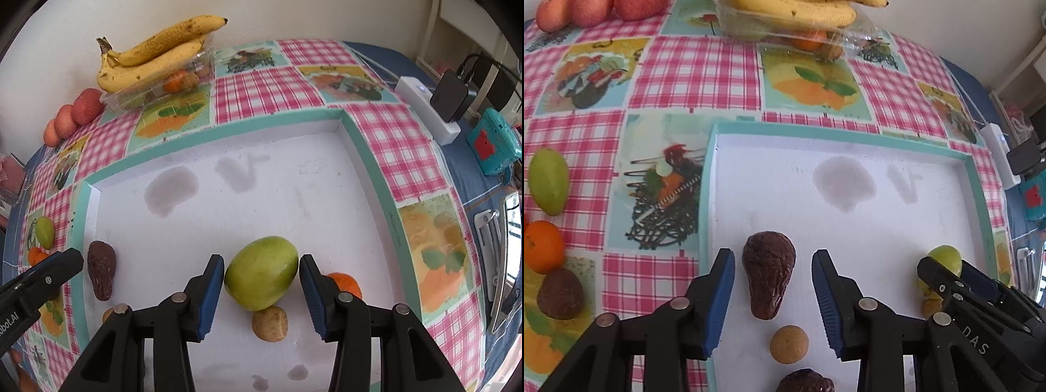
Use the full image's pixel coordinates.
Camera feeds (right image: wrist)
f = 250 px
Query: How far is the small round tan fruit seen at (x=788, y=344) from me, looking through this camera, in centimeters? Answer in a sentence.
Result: Along the camera's viewing axis, the small round tan fruit seen at (x=788, y=344) is 13.5 cm out.
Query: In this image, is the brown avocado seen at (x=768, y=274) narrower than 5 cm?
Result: yep
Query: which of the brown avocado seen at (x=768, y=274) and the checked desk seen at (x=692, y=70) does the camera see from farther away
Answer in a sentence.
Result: Between the brown avocado seen at (x=768, y=274) and the checked desk seen at (x=692, y=70), the one lying at greater depth is the checked desk.
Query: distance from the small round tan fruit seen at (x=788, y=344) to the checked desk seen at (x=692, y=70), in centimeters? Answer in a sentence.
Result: distance from the small round tan fruit seen at (x=788, y=344) to the checked desk seen at (x=692, y=70) is roughly 24.6 cm
